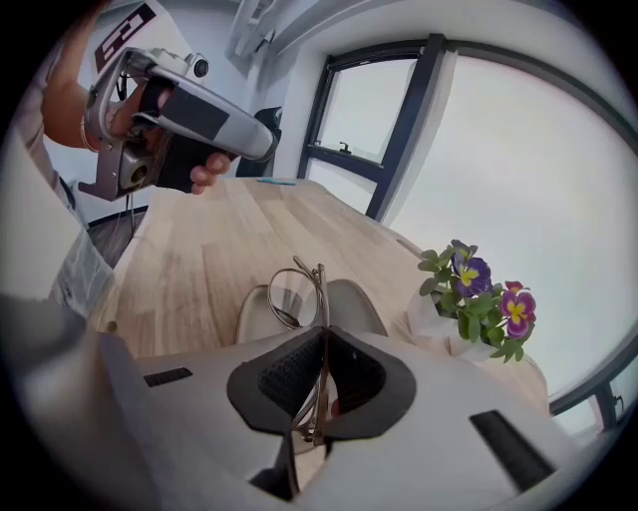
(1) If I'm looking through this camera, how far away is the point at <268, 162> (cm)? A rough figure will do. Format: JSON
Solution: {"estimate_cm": 102}
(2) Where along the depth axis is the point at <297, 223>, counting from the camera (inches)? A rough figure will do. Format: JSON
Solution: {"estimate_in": 15}
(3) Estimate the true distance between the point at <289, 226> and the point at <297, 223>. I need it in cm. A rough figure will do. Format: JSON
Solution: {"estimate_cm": 3}
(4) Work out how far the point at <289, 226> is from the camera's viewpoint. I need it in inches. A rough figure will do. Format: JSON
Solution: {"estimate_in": 14}
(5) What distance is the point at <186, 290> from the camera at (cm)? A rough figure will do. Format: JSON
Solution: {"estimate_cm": 16}
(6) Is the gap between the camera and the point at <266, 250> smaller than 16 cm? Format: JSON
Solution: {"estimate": false}
